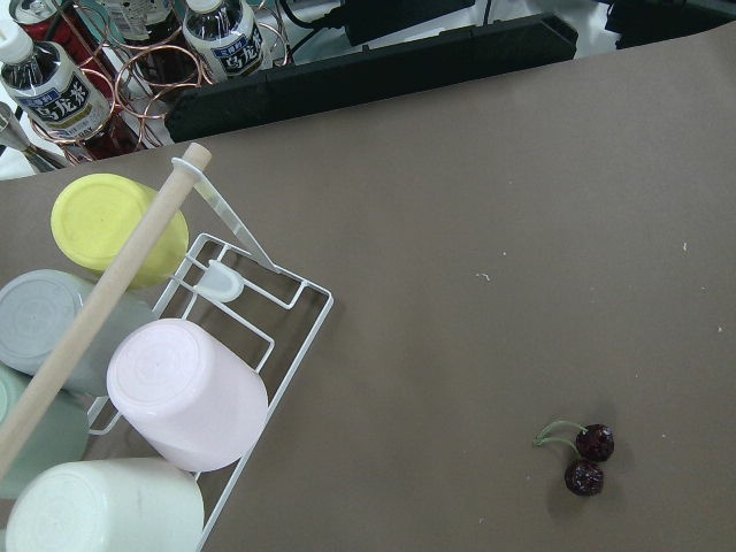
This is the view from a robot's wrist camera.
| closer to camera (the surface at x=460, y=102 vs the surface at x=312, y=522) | the surface at x=312, y=522 |
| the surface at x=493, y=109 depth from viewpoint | 0.488 meters |
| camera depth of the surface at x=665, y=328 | 0.414 meters |
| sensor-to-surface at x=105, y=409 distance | 0.426 meters |
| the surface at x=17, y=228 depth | 0.482 meters |
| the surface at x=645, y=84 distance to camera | 0.485 meters |
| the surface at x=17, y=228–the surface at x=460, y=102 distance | 0.418 meters |
